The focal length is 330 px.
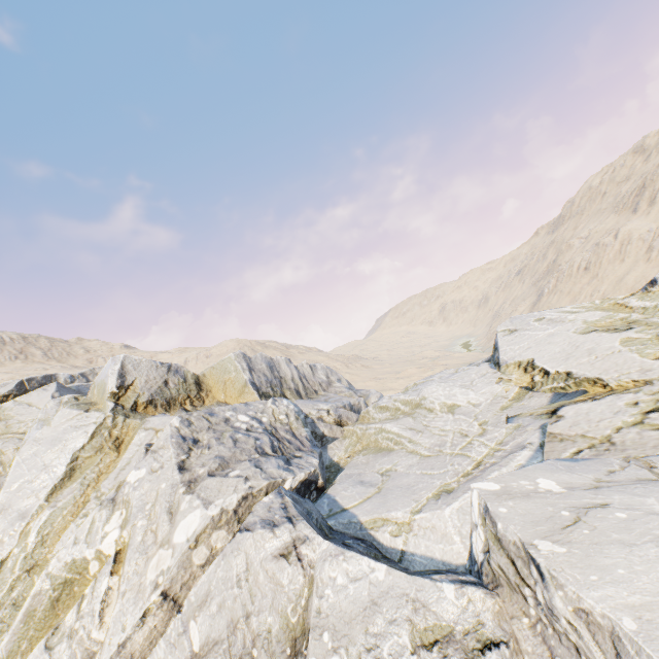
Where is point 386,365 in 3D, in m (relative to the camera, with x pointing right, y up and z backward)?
(12.01, -7.47, -69.25)

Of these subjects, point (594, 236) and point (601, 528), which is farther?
point (594, 236)

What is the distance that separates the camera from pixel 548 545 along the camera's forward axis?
12.9ft

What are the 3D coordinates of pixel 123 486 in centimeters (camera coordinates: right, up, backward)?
(-600, -456, -957)

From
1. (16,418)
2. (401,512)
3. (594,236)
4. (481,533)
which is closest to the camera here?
(481,533)

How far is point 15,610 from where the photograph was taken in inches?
465

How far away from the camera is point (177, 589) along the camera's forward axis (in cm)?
691

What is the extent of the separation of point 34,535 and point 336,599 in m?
14.7

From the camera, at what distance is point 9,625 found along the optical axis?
11.5 meters

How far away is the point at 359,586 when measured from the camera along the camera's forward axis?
4.98 meters

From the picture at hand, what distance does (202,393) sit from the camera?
806 inches

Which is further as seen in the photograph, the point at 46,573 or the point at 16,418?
the point at 16,418

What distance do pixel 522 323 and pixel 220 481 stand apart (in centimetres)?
1231

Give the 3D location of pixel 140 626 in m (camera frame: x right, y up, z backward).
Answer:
(-3.67, -5.77, -6.40)

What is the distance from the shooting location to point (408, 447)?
11.1 metres

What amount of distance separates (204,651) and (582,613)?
5737 mm

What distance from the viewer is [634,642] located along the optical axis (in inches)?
117

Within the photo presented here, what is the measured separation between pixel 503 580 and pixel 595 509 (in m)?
1.53

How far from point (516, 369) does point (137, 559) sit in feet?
39.5

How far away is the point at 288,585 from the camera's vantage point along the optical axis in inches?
217

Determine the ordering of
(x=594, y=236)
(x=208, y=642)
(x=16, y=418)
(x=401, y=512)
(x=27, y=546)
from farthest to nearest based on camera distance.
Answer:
(x=594, y=236)
(x=16, y=418)
(x=27, y=546)
(x=401, y=512)
(x=208, y=642)

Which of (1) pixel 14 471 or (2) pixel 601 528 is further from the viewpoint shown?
(1) pixel 14 471

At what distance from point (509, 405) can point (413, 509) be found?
16.3 feet
